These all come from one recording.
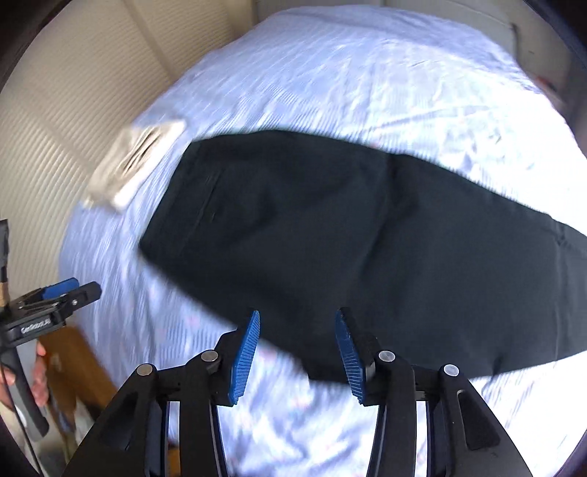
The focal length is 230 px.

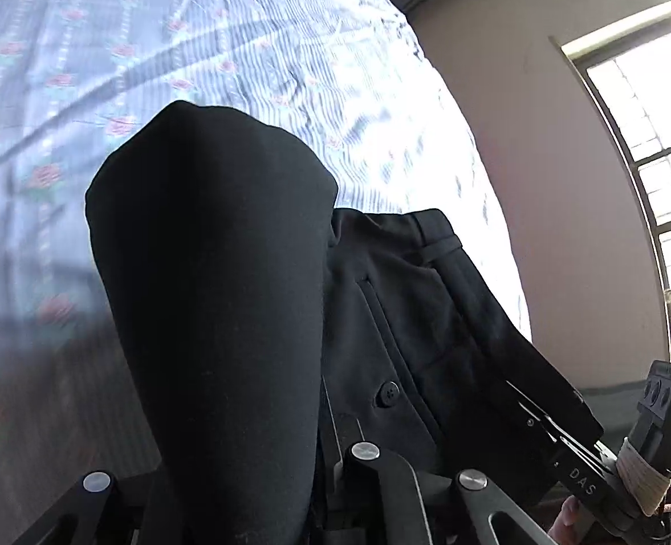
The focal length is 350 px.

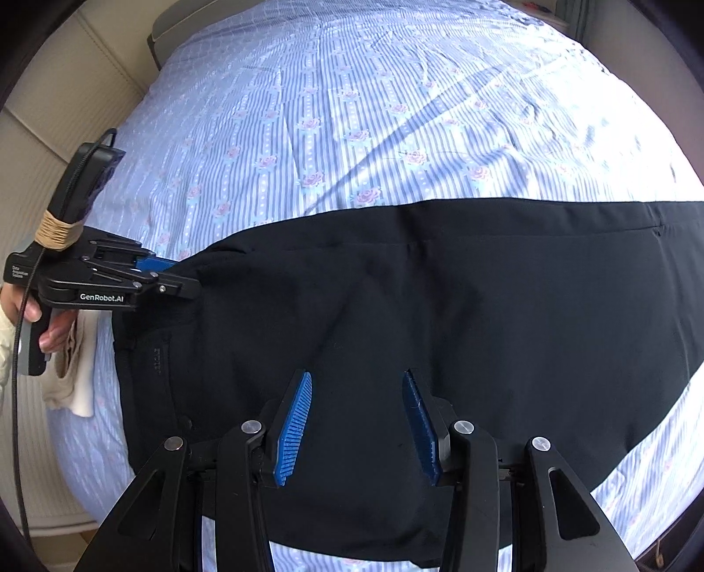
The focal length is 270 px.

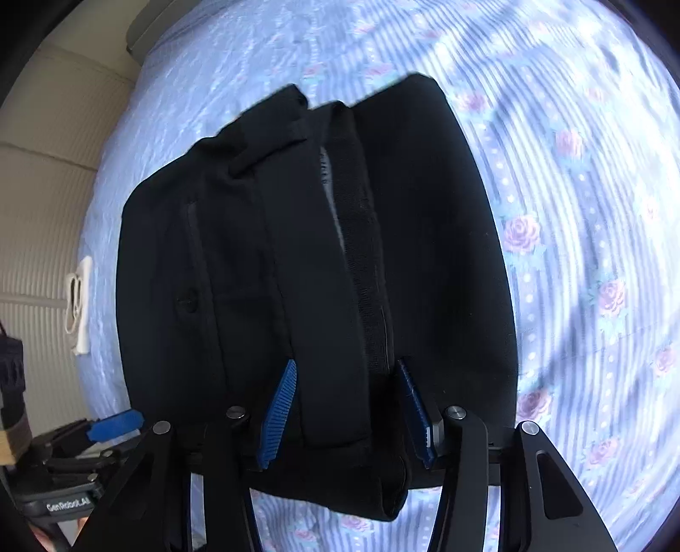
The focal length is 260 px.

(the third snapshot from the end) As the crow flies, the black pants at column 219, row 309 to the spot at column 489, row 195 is 740 mm.
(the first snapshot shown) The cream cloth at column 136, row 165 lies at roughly 346 mm from the camera.
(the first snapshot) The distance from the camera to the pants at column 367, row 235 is 215 mm.
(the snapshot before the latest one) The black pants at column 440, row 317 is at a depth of 169 mm.
